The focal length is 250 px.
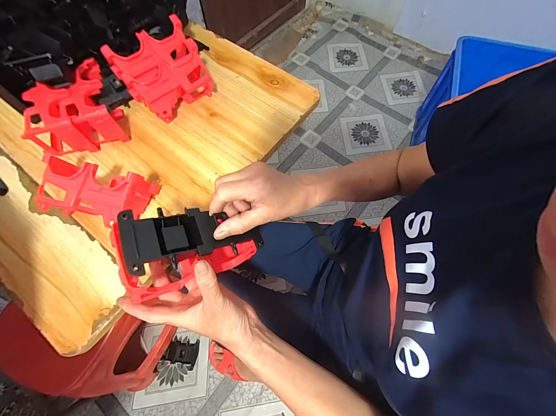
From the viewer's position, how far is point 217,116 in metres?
0.519

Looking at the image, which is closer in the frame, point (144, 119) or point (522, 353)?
point (522, 353)

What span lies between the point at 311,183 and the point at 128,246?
0.209 meters

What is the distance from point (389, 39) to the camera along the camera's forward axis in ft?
4.891

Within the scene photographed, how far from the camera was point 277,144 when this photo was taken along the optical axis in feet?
1.646

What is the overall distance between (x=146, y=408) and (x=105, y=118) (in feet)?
2.751

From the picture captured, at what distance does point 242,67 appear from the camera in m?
0.578

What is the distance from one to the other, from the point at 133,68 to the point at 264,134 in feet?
0.850

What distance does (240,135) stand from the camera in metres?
0.501

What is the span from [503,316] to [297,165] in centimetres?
98.8

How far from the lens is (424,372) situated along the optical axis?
0.201 metres

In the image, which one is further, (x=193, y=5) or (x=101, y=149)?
(x=193, y=5)

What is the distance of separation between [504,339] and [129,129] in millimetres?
613

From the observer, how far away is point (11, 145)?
482 mm

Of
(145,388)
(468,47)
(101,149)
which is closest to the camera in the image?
(101,149)

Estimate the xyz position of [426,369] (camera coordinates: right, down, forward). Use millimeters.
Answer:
(120, 131, 200)

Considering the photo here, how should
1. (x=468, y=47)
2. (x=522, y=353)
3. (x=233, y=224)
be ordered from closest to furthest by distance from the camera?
(x=522, y=353) < (x=233, y=224) < (x=468, y=47)

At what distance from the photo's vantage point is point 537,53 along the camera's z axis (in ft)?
3.127

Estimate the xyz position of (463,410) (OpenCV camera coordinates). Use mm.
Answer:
(124, 137, 167)

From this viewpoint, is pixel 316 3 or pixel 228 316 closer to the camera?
pixel 228 316

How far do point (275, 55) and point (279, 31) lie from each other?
0.173m

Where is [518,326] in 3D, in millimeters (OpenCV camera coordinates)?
(149, 74, 154)

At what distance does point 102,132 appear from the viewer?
458 millimetres
